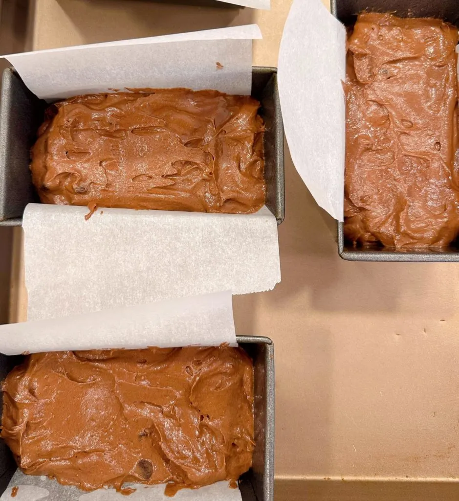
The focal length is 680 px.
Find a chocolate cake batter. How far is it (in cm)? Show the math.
Pixel: (152, 150)
Opposite edges: (32, 150), (263, 152)
Apparent size = √((263 − 32)² + (152 − 150)²) = 231 px
Physical size ≈ 12.4 cm
Distance from the camera = focal length × physical size / apparent size = 680 × 12.4 / 231 = 36.5 cm
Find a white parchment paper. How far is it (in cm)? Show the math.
Pixel: (141, 256)
Opposite edges: (24, 262), (276, 250)
Apparent size = √((276 − 24)² + (262 − 250)²) = 252 px
Physical size ≈ 13.2 cm
Distance from the camera = focal length × physical size / apparent size = 680 × 13.2 / 252 = 35.6 cm
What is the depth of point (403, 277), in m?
0.408
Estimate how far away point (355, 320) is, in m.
0.406
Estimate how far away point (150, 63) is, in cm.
35.5
